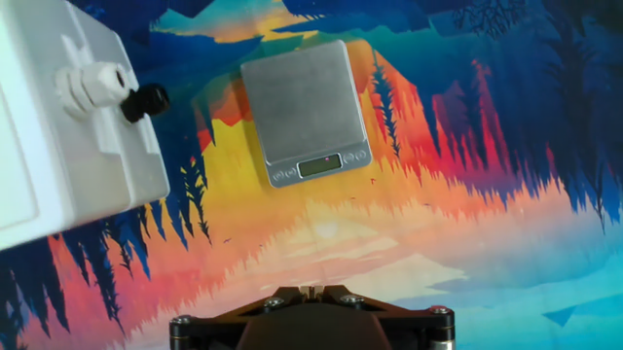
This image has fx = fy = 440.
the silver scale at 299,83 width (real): 3.7 in
